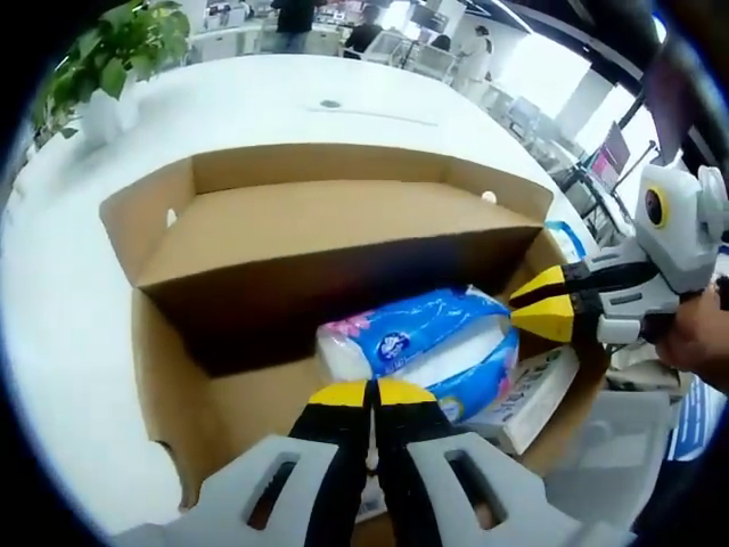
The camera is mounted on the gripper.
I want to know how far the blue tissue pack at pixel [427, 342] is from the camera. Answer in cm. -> 13 cm.
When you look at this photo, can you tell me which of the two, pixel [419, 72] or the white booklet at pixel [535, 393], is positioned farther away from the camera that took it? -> Pixel [419, 72].
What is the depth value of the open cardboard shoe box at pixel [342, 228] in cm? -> 12 cm.
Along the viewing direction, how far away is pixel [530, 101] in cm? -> 276 cm.
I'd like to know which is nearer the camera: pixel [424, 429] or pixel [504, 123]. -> Pixel [424, 429].
